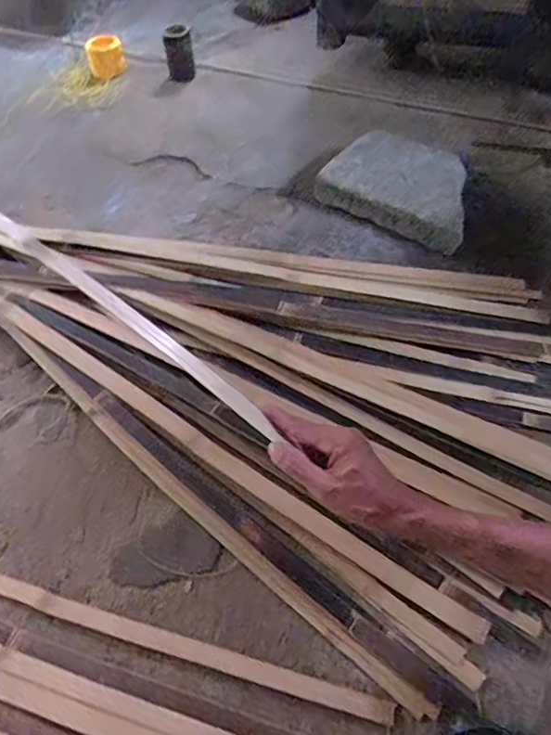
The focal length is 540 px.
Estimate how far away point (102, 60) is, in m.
1.447
